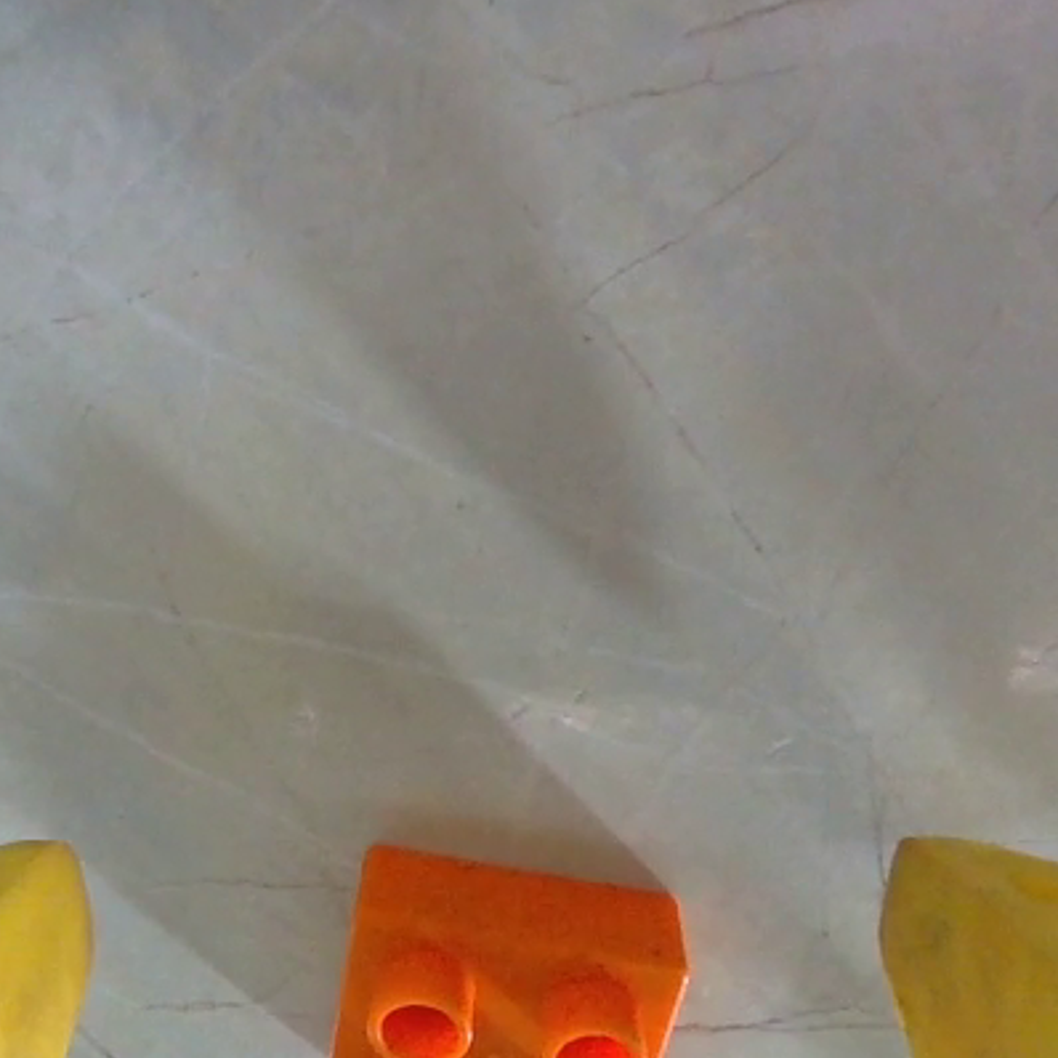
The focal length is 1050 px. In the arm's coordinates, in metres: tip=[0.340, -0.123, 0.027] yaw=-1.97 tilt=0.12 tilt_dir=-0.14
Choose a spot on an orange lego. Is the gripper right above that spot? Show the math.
Orange lego: at (506, 992)
Where the gripper would land: (484, 841)
Gap right in the image: about 0.002 m
Gap up in the image: about -0.011 m
Image right, in the arm's axes = (cos(yaw), sin(yaw)) = (cos(-1.97), sin(-1.97)) = (-0.389, -0.921)
Image up, in the arm's axes = (-sin(yaw), cos(yaw)) = (0.921, -0.389)
Move = gap right * image right + gap up * image up = 0.002 * (-0.389, -0.921) + (-0.011) * (0.921, -0.389) = (-0.011, 0.002) m
Target = tip + move = (0.340, -0.123) + (-0.011, 0.002) = (0.329, -0.121) m
Distance to move = sqrt((-0.011)^2 + 0.002^2) = 0.011 m
Lined up (within 0.02 m)? 0.011 < 0.02, so yes
